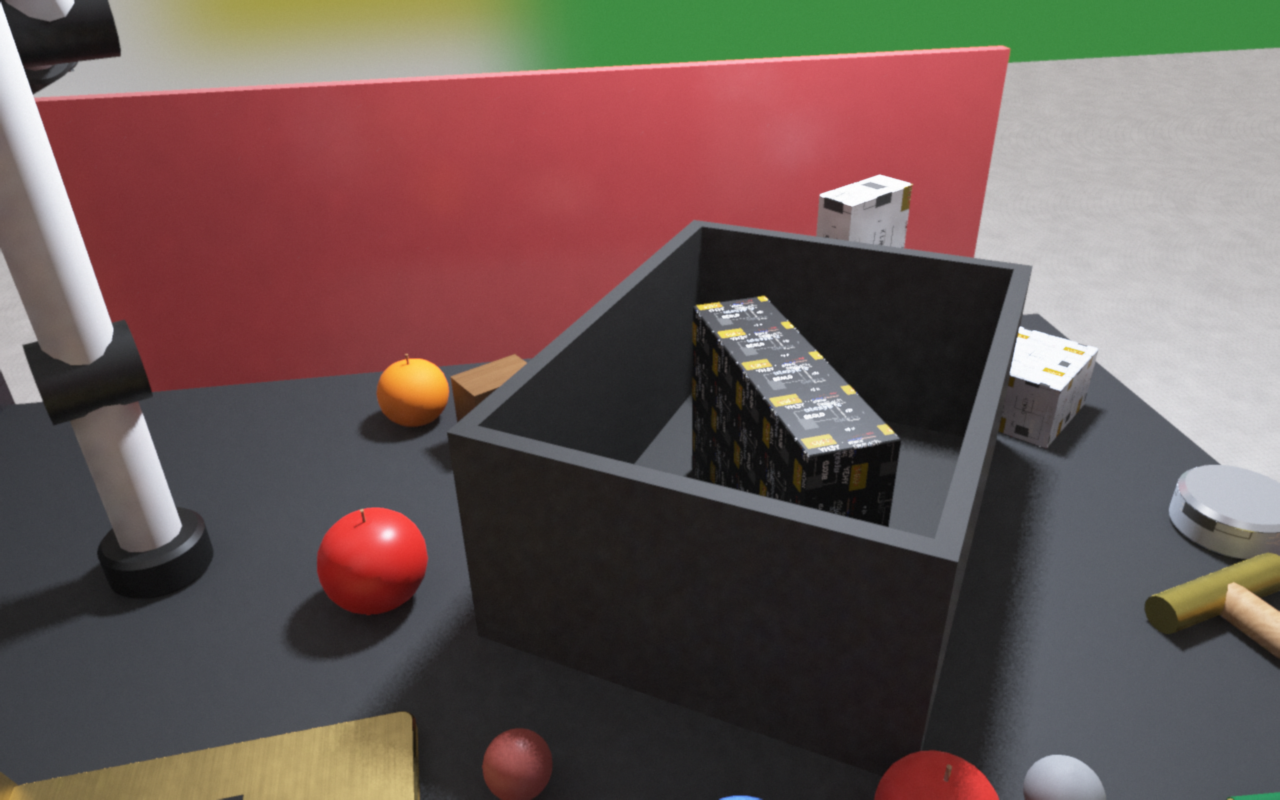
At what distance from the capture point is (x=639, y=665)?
1.933 feet

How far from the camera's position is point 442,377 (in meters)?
0.876

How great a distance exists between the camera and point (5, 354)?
2.375 meters

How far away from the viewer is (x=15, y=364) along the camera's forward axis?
2.326m

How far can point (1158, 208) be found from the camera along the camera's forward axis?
122.52 inches

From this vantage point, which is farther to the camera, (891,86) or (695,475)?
(891,86)

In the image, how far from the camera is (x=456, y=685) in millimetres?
610

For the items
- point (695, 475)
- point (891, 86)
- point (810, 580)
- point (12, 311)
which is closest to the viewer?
point (810, 580)

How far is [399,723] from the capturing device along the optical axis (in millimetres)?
569

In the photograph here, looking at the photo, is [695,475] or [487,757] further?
[695,475]

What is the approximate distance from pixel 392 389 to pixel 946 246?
0.754 metres

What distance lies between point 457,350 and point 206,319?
30.0cm

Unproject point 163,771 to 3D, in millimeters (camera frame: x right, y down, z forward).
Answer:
(-280, 218, 543)

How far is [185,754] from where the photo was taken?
21.78 inches

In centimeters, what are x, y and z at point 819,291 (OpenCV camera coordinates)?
(16.3, -9.8, 83.7)

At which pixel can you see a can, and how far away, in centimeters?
[1228, 511], 69.3 centimeters

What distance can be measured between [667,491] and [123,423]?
393 millimetres

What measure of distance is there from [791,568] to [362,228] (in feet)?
2.552
